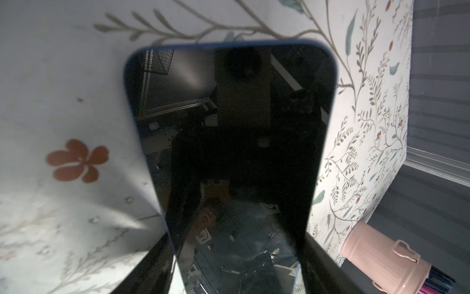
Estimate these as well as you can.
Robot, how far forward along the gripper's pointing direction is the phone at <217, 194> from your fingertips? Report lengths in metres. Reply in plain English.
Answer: Moving straight along its axis, the tool tip reaches the level of the phone at <217, 194> after 0.010 metres.
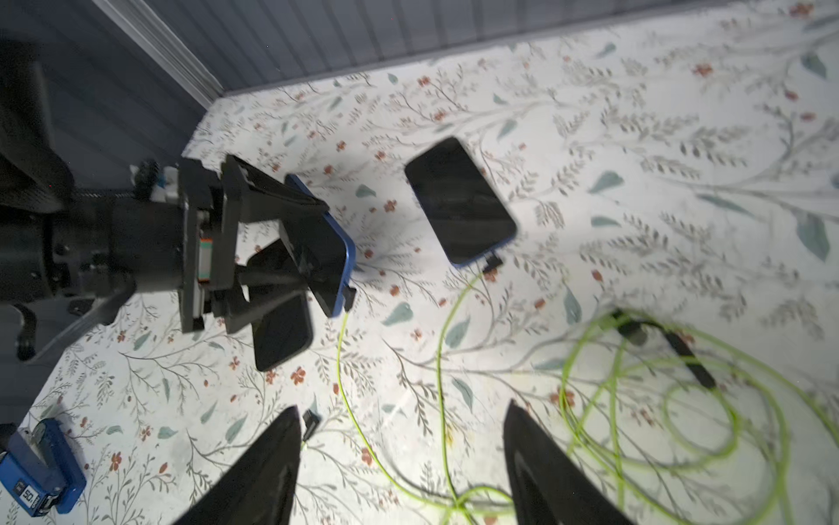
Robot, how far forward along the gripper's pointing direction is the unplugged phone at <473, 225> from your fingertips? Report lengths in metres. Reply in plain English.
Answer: Moving straight along its axis, the tool tip reaches the level of the unplugged phone at <473, 225> after 0.216 metres.
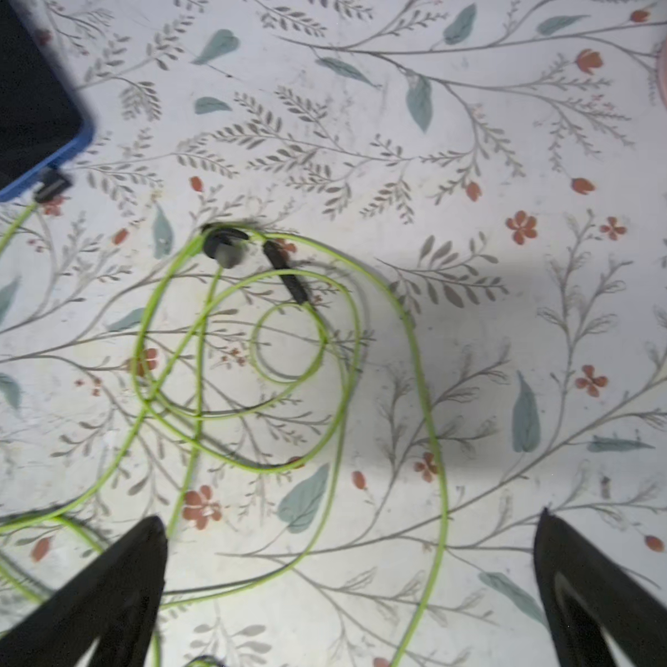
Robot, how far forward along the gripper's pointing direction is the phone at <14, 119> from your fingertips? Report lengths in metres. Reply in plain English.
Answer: Moving straight along its axis, the tool tip reaches the level of the phone at <14, 119> after 0.182 metres.
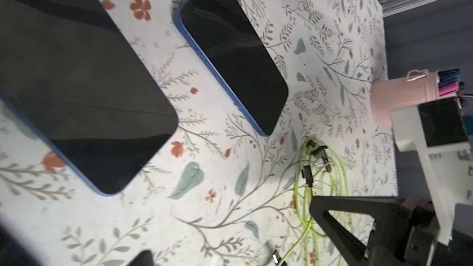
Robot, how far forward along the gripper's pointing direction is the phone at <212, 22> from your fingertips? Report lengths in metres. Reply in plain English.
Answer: Moving straight along its axis, the tool tip reaches the level of the phone at <212, 22> after 0.183 metres.
